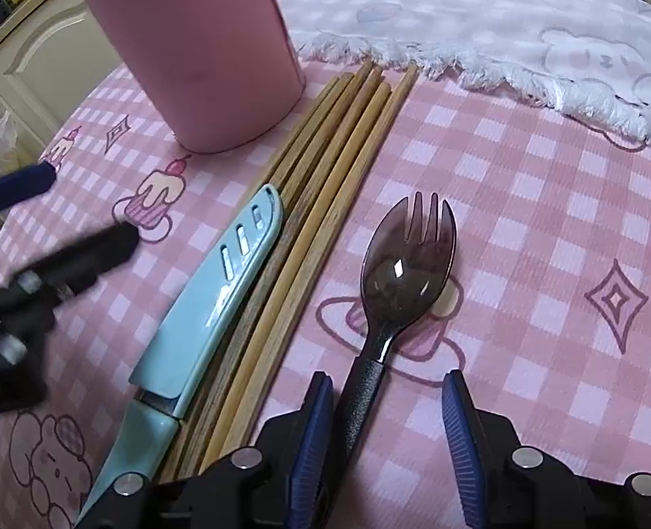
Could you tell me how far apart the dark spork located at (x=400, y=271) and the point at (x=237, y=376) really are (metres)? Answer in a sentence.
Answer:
Measured in 3D, the distance from the dark spork located at (x=400, y=271) to the point at (x=237, y=376) is 0.070 metres.
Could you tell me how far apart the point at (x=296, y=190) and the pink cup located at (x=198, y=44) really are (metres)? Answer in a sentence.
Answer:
Measured in 3D, the distance from the point at (x=296, y=190) to the pink cup located at (x=198, y=44) is 0.079 metres.
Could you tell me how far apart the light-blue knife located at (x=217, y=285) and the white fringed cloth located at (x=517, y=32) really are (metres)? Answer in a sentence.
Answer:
Measured in 3D, the distance from the light-blue knife located at (x=217, y=285) to the white fringed cloth located at (x=517, y=32) is 0.211 metres.
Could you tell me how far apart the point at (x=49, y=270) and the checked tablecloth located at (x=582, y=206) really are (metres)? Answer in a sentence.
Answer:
Measured in 3D, the distance from the point at (x=49, y=270) to the checked tablecloth located at (x=582, y=206) is 0.194 metres.
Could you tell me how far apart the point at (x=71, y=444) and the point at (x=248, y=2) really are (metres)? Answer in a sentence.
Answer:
Measured in 3D, the distance from the point at (x=71, y=444) to the point at (x=248, y=2) is 0.216 metres.
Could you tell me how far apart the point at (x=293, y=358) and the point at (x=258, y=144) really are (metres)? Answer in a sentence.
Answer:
Measured in 3D, the distance from the point at (x=293, y=358) to the point at (x=258, y=144) is 0.112 metres.
